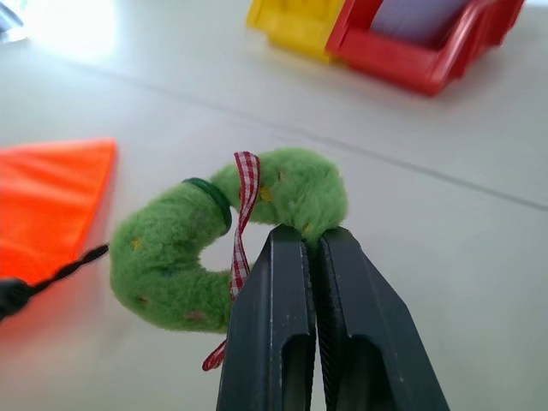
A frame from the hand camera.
**Looking at this photo, what's the depth of the surface at (410, 166)? (Unit: millimeters)**
Roughly 257 millimeters

**If you measured straight from the surface at (410, 166) to the surface at (120, 255) with a ruler, what would you get? (Unit: millimeters)**
Roughly 225 millimeters

**Depth of the surface at (120, 255) from the viewer? (Unit: millimeters)**
Roughly 95 millimeters

**How much greater is the camera distance to the surface at (92, 163) than to the surface at (281, 160)? (Unit: millimeters)**
Roughly 181 millimeters

**Compute the norm of the vector from the surface at (281, 26) to the surface at (163, 286). (Unit: millimeters)**
Roughly 397 millimeters

**What distance separates the surface at (281, 26) from the camera? (Unit: millimeters)**
Roughly 405 millimeters

**Give an estimate of the distance between the surface at (336, 198) and the surface at (281, 160). (Unit: millimeters)**
Roughly 21 millimeters

